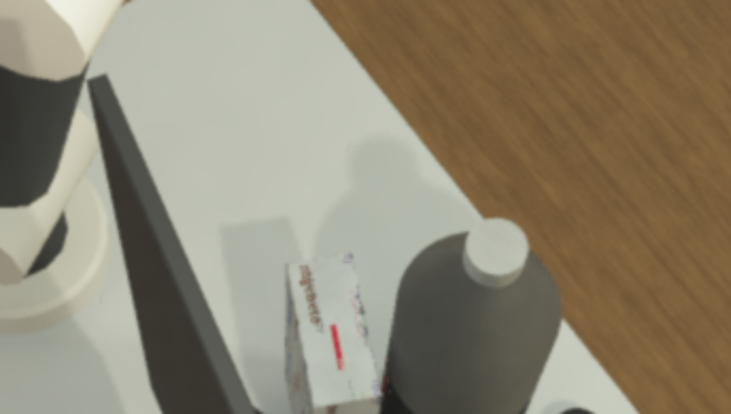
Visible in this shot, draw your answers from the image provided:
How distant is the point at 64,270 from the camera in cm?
109.9

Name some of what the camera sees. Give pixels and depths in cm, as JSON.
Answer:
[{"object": "box", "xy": [330, 374], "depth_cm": 92.0}]

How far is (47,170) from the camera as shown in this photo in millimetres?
966

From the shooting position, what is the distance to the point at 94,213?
111.8cm

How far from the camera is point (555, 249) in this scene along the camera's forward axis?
7.117 feet

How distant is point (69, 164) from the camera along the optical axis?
1026mm

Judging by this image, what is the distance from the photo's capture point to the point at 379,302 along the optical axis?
3.734 ft

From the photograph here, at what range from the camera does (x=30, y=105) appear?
2.790 ft
